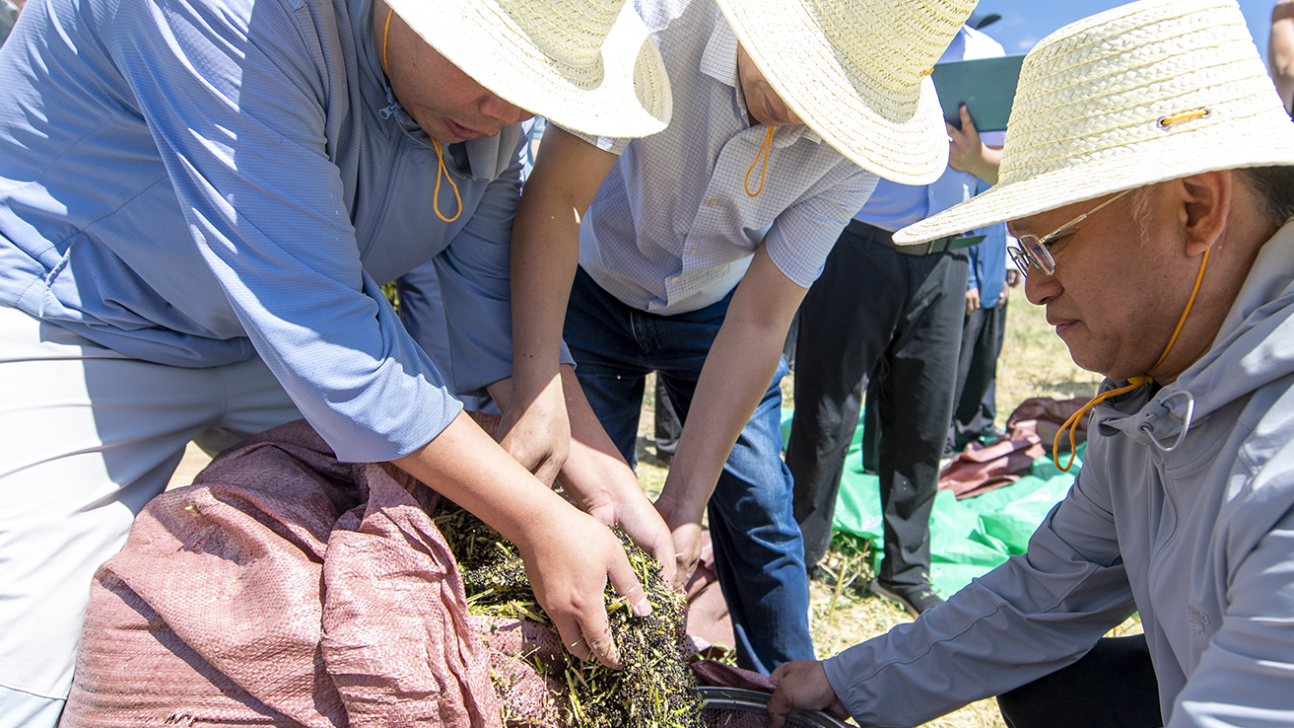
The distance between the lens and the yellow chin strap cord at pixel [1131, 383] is 81cm.
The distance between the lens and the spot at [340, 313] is 74cm.
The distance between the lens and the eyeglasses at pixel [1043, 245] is 77cm.
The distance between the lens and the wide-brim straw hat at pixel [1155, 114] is 72cm.
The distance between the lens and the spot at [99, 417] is 84cm.
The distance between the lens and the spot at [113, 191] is 80cm.
